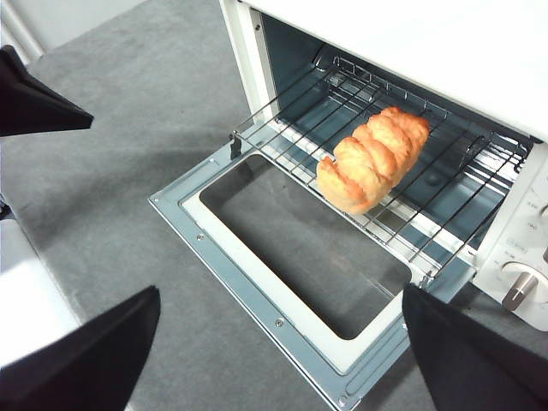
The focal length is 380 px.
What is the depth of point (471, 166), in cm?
40.7
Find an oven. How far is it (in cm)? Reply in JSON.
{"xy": [318, 273], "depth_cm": 39.6}
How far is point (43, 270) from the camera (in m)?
0.45
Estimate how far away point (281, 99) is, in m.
0.44
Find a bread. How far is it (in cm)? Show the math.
Pixel: (375, 157)
Edge pixels: (330, 201), (415, 116)
Apparent span = sqrt((415 - 330)^2 + (201 - 116)^2) = 120 px
True span: about 10.9 cm
Depth = focal length * true span / apparent span = 380 * 10.9 / 120 = 34.5 cm
